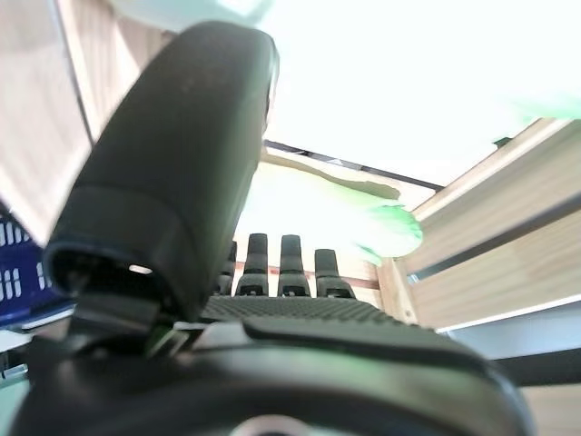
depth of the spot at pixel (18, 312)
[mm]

~554 millimetres

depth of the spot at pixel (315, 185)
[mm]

~282 millimetres

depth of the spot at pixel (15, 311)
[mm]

~553 millimetres

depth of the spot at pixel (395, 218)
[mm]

~293 millimetres

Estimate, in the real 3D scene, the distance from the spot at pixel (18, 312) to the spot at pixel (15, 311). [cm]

~0.6 centimetres

